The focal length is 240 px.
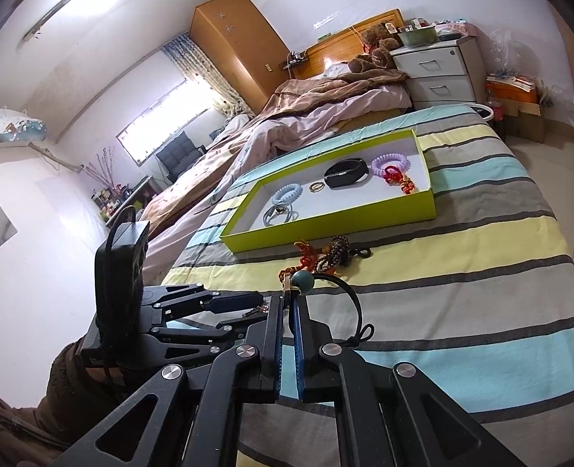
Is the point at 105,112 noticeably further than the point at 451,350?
Yes

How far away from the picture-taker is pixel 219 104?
8.622 ft

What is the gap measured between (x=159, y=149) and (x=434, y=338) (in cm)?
316.7

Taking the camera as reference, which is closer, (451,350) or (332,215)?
(451,350)

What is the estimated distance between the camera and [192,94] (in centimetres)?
251.9

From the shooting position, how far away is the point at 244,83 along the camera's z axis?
2.296 meters

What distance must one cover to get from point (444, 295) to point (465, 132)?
26.4 centimetres

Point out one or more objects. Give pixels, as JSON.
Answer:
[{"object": "black hair tie", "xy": [345, 294]}]

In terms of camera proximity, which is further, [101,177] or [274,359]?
[101,177]

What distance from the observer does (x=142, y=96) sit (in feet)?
7.361

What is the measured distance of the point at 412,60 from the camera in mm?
821

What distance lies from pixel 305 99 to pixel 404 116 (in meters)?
0.864

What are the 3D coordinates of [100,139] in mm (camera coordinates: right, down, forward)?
(-2341, -1220, 2147)

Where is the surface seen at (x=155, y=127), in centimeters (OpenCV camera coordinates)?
(-164.6, -136.3, 246.9)

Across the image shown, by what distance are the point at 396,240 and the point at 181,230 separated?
73.6 centimetres

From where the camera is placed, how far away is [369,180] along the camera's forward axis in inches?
11.61

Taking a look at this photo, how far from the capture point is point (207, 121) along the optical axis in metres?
2.712

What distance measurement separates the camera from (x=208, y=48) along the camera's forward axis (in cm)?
212.7
